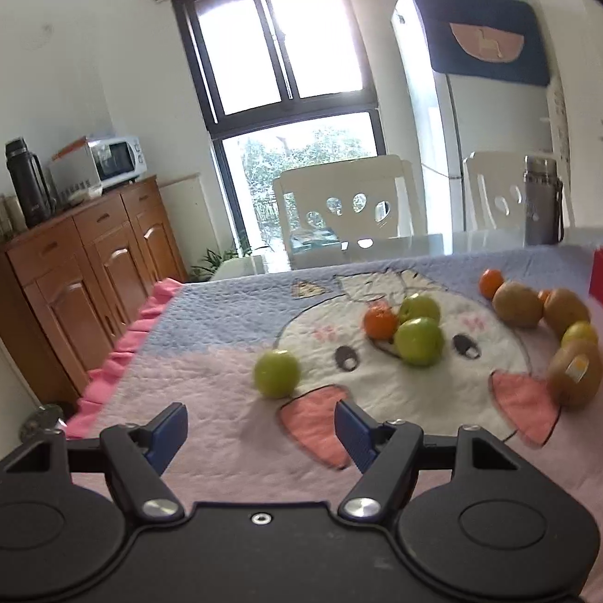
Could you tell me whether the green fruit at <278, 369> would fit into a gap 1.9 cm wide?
no

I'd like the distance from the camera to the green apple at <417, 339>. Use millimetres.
around 311 mm

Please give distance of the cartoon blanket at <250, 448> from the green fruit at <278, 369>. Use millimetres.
around 81 mm

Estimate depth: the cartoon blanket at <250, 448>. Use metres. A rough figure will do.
around 0.29 m

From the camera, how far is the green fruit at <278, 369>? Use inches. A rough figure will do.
around 13 in

